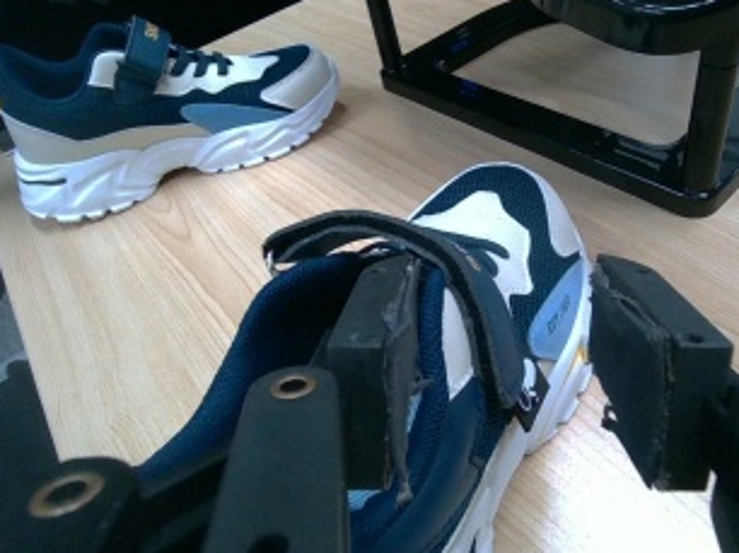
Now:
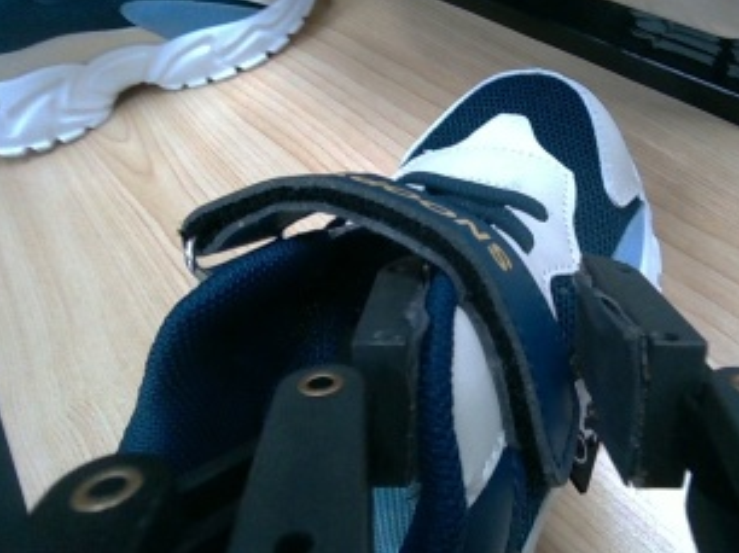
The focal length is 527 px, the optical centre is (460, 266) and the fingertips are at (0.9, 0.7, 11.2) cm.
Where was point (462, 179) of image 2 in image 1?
[450, 232]
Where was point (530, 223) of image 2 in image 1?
[496, 259]
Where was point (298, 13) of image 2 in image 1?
[319, 116]
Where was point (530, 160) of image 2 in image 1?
[498, 221]
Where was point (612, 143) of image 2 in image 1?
[558, 214]
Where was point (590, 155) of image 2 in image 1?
[542, 221]
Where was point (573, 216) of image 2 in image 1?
[527, 258]
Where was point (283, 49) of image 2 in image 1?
[304, 144]
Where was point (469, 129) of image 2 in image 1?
[455, 201]
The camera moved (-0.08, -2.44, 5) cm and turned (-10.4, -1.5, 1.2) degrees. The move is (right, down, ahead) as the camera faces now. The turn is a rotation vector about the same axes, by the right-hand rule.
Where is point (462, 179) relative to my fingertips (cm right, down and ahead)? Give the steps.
In image 1: (450, 232)
Lens distortion: small
Without the rotation = (450, 232) rotated by (10.4, 1.5, -1.2) degrees = (462, 134)
Disparity in y = 134 - 179 = -45 px
Pixels from centre = 134 - 266 = -132 px
Depth = (focal length * move down - pixels from centre * move ahead) / disparity = (527 * (-2.44) - (-132) * 5) / (-45) = (-1285.88 - (-660)) / (-45) = -625.88 / (-45) = 13.9 cm
Right of the camera = (x - centre x) * depth / focal length = (462 - 460) * 13.9 / 527 = 0.1 cm
Down from the camera = (y - centre y) * depth / focal length = (179 - 266) * 13.9 / 527 = -2.3 cm
From the fingertips = (right, down, depth) - fingertips = (0.1, -2.3, 13.9) - (0.9, 0.7, 11.2) = (-0.8, -3.0, 2.7) cm
If I closed now, would that point be between the fingertips? no
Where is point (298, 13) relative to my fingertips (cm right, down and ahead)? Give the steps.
In image 1: (319, 116)
Lens distortion: small
Without the rotation = (319, 116) rotated by (10.4, 1.5, -1.2) degrees = (320, 10)
Disparity in x = 320 - 298 = 22 px
Pixels from centre = 320 - 460 = -140 px
Depth = (focal length * move right - pixels from centre * move ahead) / disparity = (527 * (-0.08) - (-140) * 5) / 22 = (-42.16 - (-700)) / 22 = 657.84 / 22 = 29.9 cm
Right of the camera ~ -9.3 cm
Down from the camera ~ -14.5 cm
From the fingertips = (right, down, depth) - fingertips = (-9.3, -14.5, 29.9) - (0.9, 0.7, 11.2) = (-10.2, -15.2, 18.7) cm
If I closed now, would that point be between the fingertips? no
